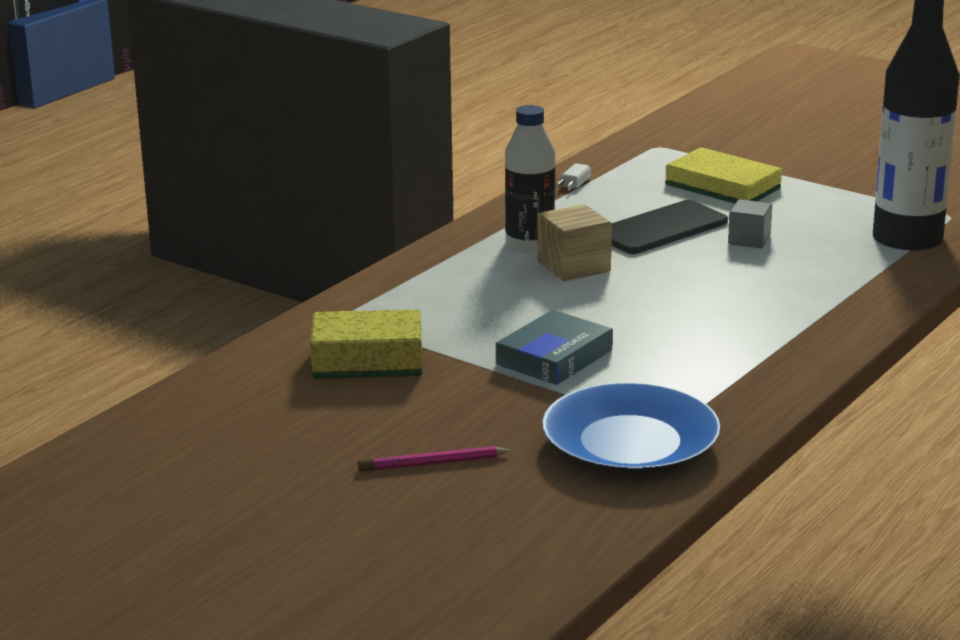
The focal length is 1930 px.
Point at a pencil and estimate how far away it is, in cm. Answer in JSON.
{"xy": [430, 458], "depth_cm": 166.2}
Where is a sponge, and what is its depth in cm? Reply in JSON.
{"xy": [366, 344], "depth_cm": 179.9}
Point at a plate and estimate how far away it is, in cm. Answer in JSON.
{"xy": [631, 425], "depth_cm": 171.6}
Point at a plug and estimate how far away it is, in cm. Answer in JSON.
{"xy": [575, 176], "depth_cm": 223.1}
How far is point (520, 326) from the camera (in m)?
1.910
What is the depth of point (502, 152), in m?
4.170
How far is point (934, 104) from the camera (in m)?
1.996
